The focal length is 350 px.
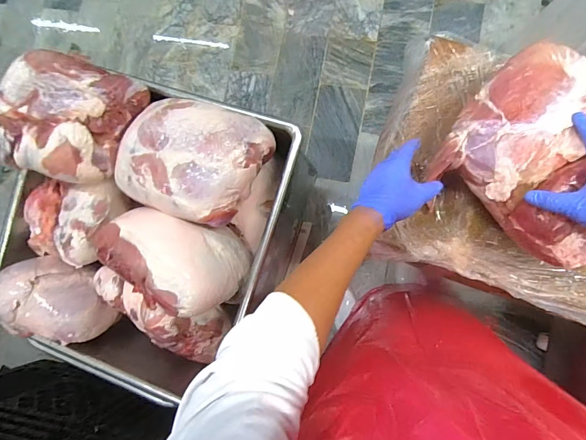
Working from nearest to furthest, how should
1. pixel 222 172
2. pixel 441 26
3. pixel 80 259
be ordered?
pixel 222 172, pixel 80 259, pixel 441 26

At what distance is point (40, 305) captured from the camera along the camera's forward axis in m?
0.777

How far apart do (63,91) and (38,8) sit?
4.002 ft

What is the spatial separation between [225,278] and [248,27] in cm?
116.9

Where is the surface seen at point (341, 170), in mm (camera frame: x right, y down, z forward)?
(195, -202, 1414)

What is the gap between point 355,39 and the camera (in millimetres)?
1417

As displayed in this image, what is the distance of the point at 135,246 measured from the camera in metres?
0.673

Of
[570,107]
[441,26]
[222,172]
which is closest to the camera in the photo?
[570,107]

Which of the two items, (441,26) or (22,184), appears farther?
(441,26)

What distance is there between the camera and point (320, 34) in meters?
1.428

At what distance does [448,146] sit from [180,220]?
20.54 inches

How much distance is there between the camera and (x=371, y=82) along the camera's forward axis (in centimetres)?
140.6

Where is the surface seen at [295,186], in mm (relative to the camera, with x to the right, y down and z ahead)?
(7, -106, 1098)

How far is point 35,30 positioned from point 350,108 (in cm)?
137.7

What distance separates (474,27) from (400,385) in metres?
1.505

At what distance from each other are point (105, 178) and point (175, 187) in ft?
0.665

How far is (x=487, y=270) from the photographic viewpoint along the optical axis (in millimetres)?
616

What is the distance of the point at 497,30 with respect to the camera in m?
1.345

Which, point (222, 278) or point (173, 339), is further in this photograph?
point (173, 339)

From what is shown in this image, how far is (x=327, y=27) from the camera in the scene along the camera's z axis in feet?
4.675

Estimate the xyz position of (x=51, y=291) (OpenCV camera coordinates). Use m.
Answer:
(-0.543, 0.161, 0.796)

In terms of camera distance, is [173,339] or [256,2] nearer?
[173,339]

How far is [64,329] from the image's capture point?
789 mm
